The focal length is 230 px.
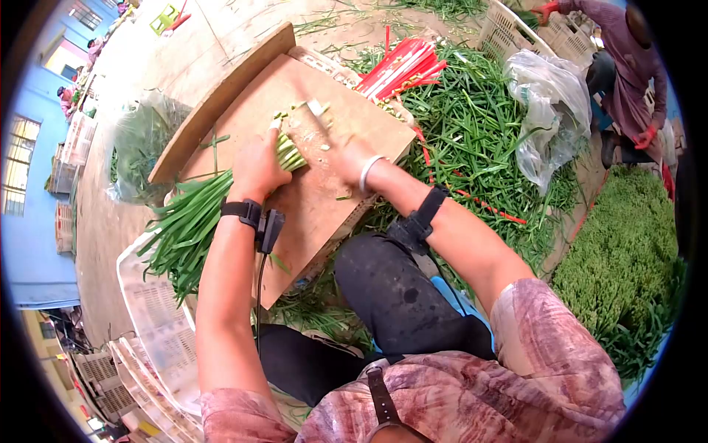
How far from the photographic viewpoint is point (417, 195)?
0.866ft

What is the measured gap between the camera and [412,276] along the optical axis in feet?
1.121

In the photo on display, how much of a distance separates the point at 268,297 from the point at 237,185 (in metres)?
0.231

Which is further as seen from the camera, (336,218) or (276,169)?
(336,218)

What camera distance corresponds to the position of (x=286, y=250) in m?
0.396

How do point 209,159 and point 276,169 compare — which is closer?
point 276,169

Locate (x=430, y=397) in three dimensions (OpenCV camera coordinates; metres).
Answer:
(0.077, 0.176, 0.145)

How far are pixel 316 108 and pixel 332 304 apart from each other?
2.013 feet

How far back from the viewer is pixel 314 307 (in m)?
0.732

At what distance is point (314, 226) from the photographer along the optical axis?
1.297ft

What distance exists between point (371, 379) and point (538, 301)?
21.3 centimetres

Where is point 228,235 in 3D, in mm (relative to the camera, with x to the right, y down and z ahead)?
(-149, 33, 252)

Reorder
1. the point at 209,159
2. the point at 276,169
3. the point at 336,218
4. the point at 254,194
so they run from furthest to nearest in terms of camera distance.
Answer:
the point at 209,159, the point at 336,218, the point at 276,169, the point at 254,194

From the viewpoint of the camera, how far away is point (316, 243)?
0.394 meters

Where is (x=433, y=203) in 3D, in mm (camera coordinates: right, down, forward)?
(102, -6, 259)

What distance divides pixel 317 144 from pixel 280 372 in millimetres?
462

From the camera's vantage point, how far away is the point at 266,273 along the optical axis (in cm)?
40.0

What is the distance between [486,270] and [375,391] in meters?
0.190

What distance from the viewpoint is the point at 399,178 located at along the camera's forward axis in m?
0.272

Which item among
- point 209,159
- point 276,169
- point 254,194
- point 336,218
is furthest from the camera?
point 209,159

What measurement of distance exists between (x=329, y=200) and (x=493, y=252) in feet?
0.911

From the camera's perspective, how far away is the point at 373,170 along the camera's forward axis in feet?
0.937
